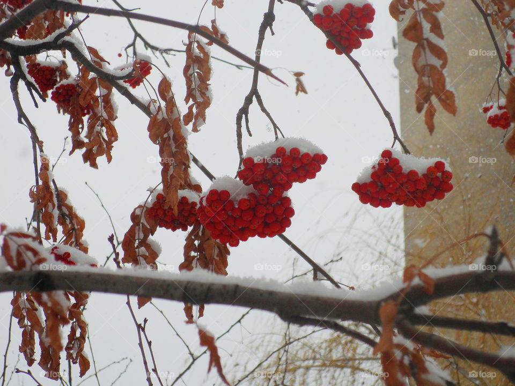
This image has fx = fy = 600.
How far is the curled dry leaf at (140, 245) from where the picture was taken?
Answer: ~641 mm
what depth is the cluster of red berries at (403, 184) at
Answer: ~587 mm
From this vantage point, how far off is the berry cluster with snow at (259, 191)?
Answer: ~561 mm
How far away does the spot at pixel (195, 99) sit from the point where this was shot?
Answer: ~661 mm
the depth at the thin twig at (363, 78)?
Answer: ~573 mm
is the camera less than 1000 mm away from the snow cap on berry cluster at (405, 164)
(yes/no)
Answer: yes
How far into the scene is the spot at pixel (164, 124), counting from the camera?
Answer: ~606 mm
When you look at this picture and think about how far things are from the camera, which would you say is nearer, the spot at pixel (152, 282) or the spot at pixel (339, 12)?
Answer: the spot at pixel (152, 282)
